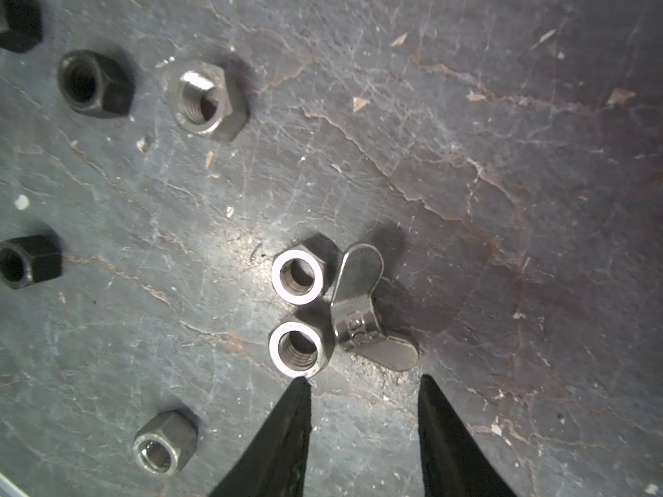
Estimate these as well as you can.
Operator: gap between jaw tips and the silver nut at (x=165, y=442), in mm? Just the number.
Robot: 103
